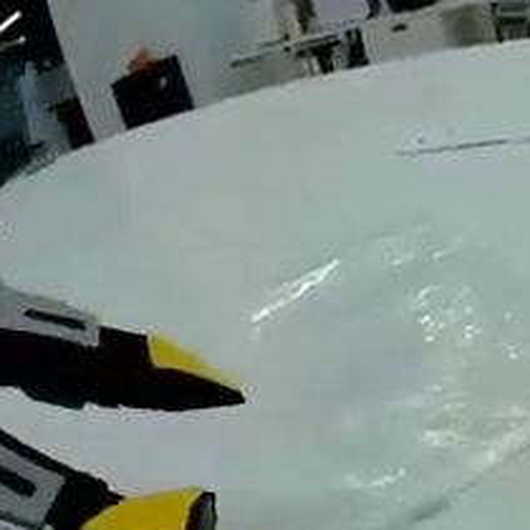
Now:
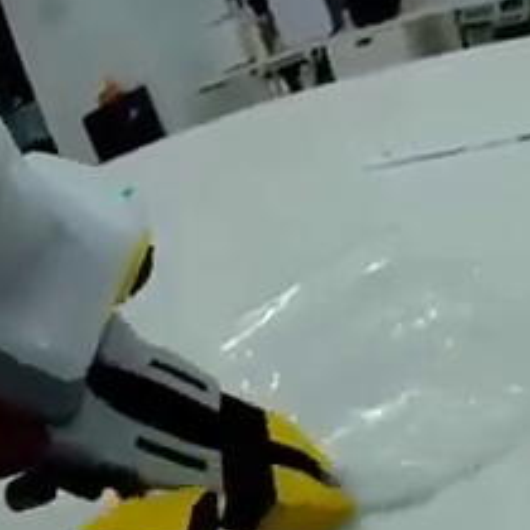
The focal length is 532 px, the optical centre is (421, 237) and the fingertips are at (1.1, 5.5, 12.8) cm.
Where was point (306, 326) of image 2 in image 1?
[341, 302]
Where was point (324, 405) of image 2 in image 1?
[347, 391]
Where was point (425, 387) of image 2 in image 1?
[449, 382]
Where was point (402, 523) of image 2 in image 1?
[417, 525]
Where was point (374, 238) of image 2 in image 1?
[406, 224]
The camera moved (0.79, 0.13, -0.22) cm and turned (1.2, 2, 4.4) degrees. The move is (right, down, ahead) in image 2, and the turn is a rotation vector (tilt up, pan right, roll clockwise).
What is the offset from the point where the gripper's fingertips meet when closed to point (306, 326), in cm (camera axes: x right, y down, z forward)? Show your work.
Same point in image 1: (341, 302)
Lens distortion: too large to triangulate
Estimated depth: about 32.3 cm
Right of the camera: about -7.2 cm
Down from the camera: about 5.6 cm
Offset = (right, down, depth) - fingertips = (-7.2, 5.6, 32.3) - (1.1, 5.5, 12.8) = (-8.3, 0.1, 19.5) cm
Would closing now pinch that exact spot? no
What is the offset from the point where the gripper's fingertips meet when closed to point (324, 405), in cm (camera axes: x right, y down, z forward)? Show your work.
Same point in image 1: (347, 391)
Lens distortion: too large to triangulate
Estimated depth: about 26.4 cm
Right of the camera: about -5.1 cm
Down from the camera: about 8.8 cm
Offset = (right, down, depth) - fingertips = (-5.1, 8.8, 26.4) - (1.1, 5.5, 12.8) = (-6.2, 3.3, 13.6) cm
Would closing now pinch that exact spot? no
